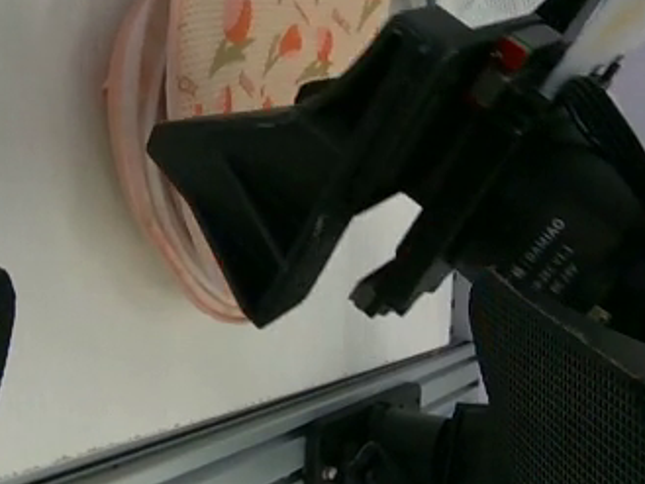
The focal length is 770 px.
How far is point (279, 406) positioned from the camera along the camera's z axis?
50.9 centimetres

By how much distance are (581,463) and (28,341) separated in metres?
0.259

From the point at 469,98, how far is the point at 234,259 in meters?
0.084

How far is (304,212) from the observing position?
0.708 feet

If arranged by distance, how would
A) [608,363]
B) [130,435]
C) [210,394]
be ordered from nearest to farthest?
1. [608,363]
2. [130,435]
3. [210,394]

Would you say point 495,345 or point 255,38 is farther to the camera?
point 255,38

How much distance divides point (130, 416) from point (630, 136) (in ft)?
0.876

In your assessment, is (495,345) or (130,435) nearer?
(495,345)

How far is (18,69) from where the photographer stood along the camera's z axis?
0.299 m

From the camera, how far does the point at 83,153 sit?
335 millimetres

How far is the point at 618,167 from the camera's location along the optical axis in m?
0.209

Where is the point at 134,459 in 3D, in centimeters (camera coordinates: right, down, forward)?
(-9.3, 10.8, 38.0)

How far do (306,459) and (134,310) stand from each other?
0.216m

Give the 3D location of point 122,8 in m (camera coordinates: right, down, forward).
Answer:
(-0.094, -0.110, 0.350)

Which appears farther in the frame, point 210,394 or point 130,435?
point 210,394

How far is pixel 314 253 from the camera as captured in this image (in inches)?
8.37

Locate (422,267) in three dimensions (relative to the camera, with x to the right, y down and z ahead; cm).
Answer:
(2.8, 0.7, 22.0)

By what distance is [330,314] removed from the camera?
56.3 centimetres

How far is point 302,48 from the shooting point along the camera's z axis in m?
0.416

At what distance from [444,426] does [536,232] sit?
15.78 inches

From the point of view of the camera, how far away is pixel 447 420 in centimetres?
58.6

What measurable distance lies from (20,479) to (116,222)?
0.120m

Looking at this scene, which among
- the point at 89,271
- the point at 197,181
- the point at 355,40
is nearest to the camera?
the point at 197,181
